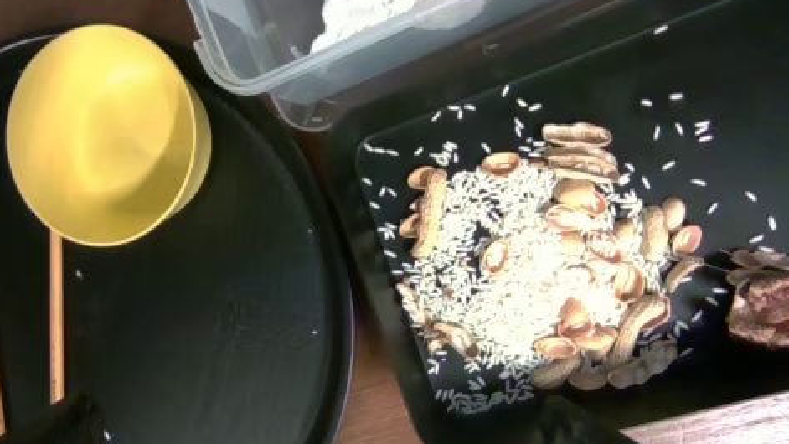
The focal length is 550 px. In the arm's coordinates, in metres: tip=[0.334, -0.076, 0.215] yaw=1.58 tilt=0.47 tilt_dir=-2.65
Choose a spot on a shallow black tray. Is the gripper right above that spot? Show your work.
Shallow black tray: at (752, 51)
Going straight down, the gripper lands at: (405, 279)
Offset right in the image ~ 0.167 m
Offset up in the image ~ 0.116 m
Image right, in the arm's axes = (cos(yaw), sin(yaw)) = (cos(1.58), sin(1.58)) = (-0.009, 1.000)
Image up, in the arm's axes = (-sin(yaw), cos(yaw)) = (-1.000, -0.009)
Move = offset right * image right + offset up * image up = 0.167 * (-0.009, 1.000) + 0.116 * (-1.000, -0.009) = (-0.118, 0.166) m
Goal = tip + move = (0.334, -0.076) + (-0.118, 0.166) = (0.216, 0.090) m
Length of the move = sqrt((-0.118)**2 + 0.166**2) = 0.204 m
Lined up (within 0.02 m)? 0.204 >= 0.02, so no
